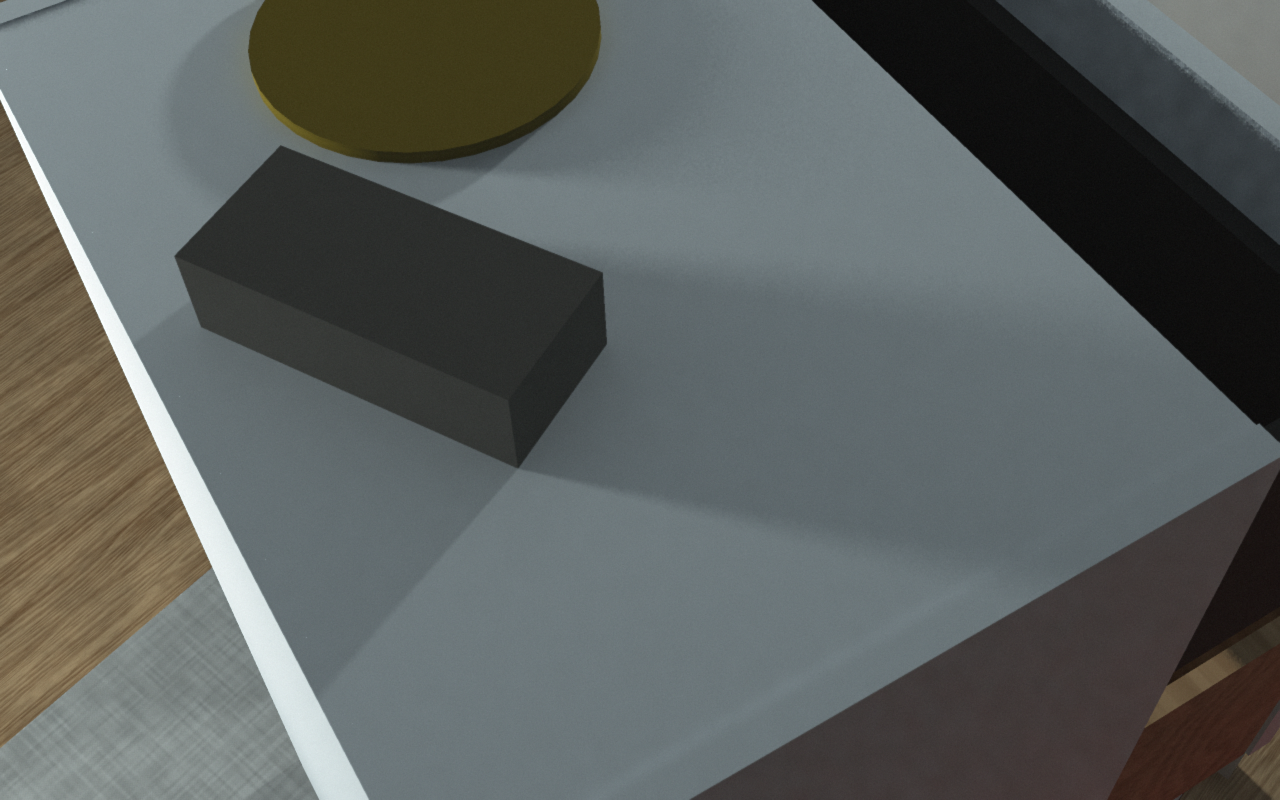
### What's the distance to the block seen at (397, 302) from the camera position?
From where the picture was taken, the block seen at (397, 302) is about 355 millimeters away.

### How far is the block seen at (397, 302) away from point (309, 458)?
The distance of the block seen at (397, 302) from point (309, 458) is about 41 millimeters.

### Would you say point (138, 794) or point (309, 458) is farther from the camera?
Depth comparison of point (138, 794) and point (309, 458): the farther is point (138, 794).

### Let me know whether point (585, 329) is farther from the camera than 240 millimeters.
yes

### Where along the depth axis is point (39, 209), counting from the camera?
Point (39, 209) has a depth from the camera of 2181 millimeters.

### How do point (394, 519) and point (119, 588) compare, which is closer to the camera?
Out of point (394, 519) and point (119, 588), closest to the camera is point (394, 519).

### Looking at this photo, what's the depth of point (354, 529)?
The distance between the lens and point (354, 529) is 349 millimeters.

